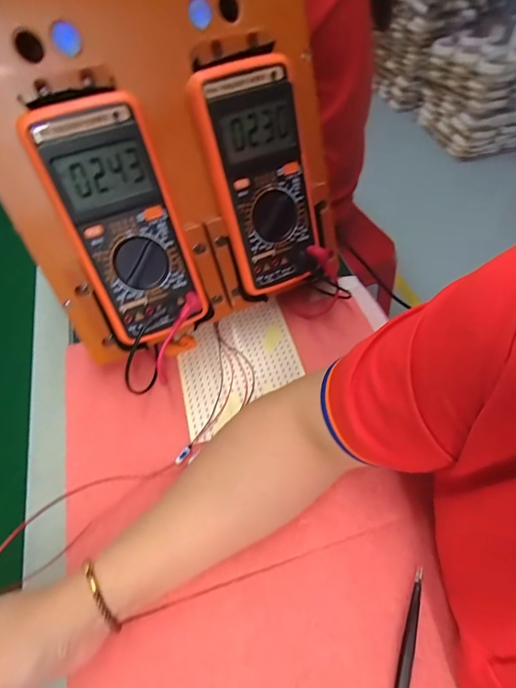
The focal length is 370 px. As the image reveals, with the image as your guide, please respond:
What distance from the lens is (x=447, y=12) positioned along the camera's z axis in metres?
1.80

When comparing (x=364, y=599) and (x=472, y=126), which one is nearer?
(x=364, y=599)

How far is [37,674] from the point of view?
0.21 metres

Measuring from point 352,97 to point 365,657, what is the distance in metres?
0.66

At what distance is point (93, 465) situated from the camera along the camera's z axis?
0.33m

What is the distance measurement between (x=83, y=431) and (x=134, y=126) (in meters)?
0.26

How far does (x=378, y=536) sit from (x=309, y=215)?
28.6 centimetres

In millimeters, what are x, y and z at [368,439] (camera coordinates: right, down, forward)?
(72, 63, 239)

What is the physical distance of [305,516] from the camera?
0.996ft

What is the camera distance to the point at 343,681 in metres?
0.24

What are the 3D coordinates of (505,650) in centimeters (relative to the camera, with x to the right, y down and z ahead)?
(13.6, 16.8, 19.9)

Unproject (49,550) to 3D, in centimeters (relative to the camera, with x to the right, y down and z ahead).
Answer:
(-16.8, 16.7, 29.4)

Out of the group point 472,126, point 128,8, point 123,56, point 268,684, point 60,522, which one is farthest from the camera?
point 472,126

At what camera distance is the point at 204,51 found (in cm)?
27.0

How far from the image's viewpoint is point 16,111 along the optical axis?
0.24 m

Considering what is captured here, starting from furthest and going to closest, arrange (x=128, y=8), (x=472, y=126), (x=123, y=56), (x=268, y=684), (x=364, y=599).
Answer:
(x=472, y=126) → (x=123, y=56) → (x=128, y=8) → (x=364, y=599) → (x=268, y=684)

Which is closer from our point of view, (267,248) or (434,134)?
(267,248)

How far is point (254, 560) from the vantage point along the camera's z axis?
0.29m

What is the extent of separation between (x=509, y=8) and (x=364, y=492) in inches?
100.28

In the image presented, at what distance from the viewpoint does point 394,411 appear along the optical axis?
0.21 m

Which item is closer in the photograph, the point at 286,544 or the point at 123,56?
the point at 286,544

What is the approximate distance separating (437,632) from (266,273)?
31.3 cm

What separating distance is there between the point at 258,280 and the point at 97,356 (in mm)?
168
